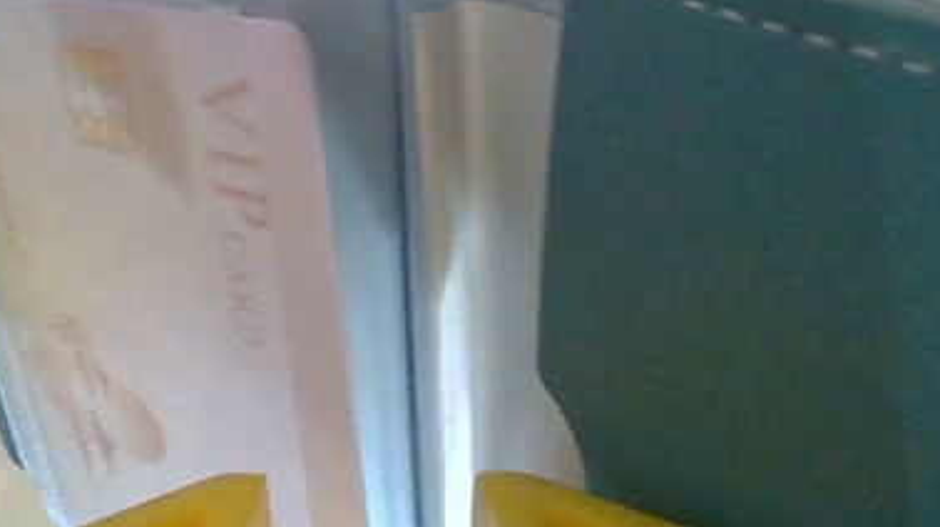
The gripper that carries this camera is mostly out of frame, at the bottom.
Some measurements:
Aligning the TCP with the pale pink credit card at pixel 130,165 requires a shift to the left.
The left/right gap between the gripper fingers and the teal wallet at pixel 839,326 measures 3.2 centimeters right.
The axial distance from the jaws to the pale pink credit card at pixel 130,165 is 2.5 centimeters.
